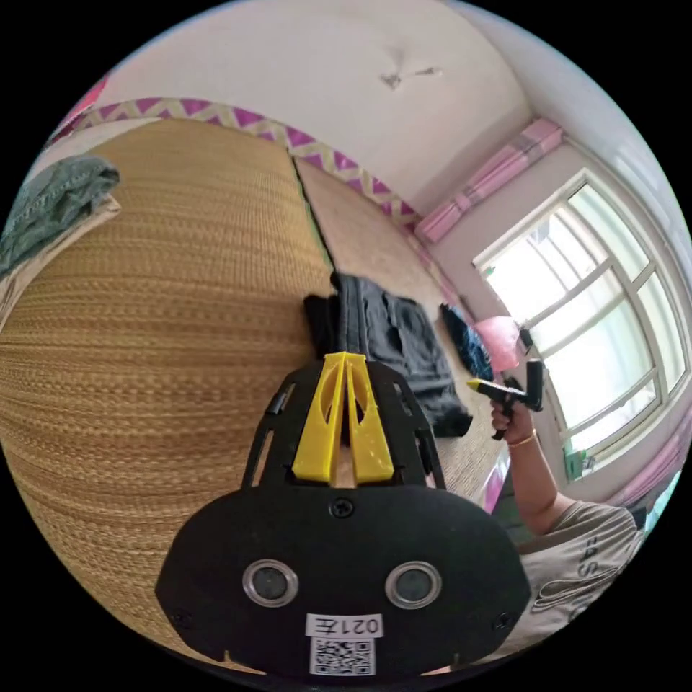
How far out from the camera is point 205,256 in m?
0.289

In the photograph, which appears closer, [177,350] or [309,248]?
[177,350]

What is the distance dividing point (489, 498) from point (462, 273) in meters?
2.406

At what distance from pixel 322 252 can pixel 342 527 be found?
2.048ft

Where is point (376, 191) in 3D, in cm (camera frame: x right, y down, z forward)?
(34.2, -200.7, 204.2)

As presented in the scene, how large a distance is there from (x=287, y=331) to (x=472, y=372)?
35.69 inches

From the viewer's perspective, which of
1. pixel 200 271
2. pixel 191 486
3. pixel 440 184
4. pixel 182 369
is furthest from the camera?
pixel 440 184

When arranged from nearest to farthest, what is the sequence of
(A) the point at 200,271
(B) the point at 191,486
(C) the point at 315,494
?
1. (C) the point at 315,494
2. (B) the point at 191,486
3. (A) the point at 200,271

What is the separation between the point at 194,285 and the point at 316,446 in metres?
0.326

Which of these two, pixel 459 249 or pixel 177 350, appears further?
pixel 459 249

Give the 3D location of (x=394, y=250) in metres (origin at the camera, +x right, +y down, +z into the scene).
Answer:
(0.294, -0.659, 1.194)

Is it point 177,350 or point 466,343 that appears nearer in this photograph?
point 177,350

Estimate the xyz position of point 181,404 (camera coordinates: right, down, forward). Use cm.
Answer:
(-19.2, 6.0, 17.8)

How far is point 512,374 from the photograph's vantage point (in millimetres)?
1753

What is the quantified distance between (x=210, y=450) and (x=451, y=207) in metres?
3.040

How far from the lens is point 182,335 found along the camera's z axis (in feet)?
0.696

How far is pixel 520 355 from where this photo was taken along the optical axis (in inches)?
68.11

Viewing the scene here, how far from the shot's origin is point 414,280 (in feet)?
3.666

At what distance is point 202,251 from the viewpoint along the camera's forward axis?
289mm

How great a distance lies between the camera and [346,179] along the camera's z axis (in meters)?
1.833

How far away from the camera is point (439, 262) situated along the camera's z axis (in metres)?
2.369

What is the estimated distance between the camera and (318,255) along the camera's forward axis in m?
0.531

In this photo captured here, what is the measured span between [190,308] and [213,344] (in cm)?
7.0
